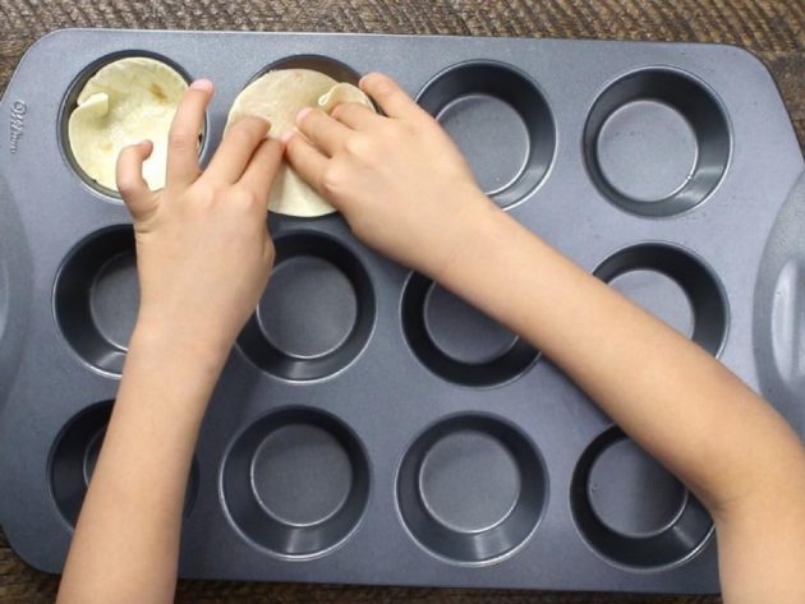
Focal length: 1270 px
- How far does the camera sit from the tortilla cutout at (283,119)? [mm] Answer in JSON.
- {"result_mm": 580}
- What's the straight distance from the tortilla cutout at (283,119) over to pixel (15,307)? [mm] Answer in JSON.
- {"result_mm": 149}
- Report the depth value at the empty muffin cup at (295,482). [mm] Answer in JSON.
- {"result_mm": 607}
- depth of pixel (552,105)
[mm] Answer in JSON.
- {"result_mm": 582}
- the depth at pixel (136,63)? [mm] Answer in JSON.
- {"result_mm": 582}
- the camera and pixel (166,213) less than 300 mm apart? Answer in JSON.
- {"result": false}
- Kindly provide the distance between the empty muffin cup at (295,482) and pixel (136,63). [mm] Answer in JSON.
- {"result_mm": 210}
